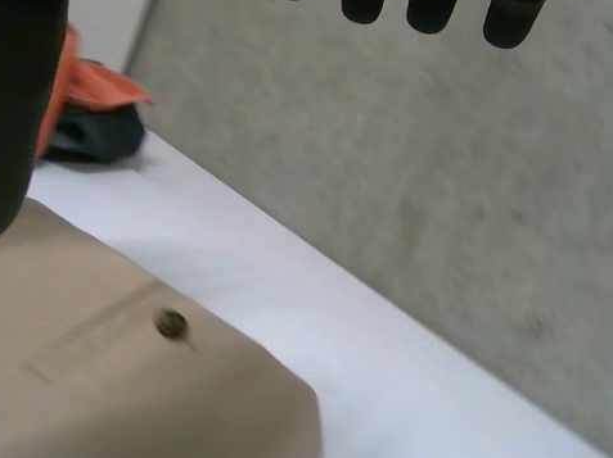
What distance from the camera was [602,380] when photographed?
0.543 metres

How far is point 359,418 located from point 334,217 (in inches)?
13.77

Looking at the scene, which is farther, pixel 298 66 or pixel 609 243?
pixel 298 66

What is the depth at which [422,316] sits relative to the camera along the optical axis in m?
0.637

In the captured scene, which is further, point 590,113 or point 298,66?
point 298,66

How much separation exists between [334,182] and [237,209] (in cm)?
14.0

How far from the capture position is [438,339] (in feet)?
2.023

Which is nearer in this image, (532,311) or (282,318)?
(282,318)

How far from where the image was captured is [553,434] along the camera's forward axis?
52.8 centimetres

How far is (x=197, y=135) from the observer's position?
32.39 inches

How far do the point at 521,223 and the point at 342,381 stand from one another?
29.0cm

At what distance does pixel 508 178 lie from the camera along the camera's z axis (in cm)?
58.1

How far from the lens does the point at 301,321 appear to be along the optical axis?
1.579ft

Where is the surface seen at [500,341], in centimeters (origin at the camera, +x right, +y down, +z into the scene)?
(21.7, 12.7, 59.2)

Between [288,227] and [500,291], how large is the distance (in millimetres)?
293

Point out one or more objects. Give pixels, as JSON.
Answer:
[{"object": "trousers", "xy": [58, 409]}]

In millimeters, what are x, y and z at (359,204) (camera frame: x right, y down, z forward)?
(69, -33, 676)

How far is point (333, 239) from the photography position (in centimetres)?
69.8
